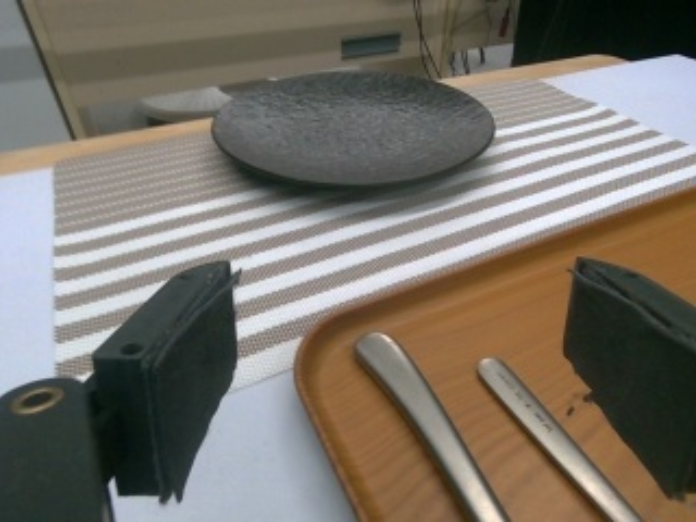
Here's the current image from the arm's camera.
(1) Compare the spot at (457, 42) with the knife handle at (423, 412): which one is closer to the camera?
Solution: the knife handle at (423, 412)
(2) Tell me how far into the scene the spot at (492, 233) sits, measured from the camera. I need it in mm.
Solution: 272mm
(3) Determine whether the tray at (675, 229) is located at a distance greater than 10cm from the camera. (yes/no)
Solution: yes
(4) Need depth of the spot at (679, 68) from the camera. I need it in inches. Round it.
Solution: 21in
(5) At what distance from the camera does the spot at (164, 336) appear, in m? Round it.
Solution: 0.07m
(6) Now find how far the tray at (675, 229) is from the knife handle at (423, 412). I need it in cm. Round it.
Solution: 20cm
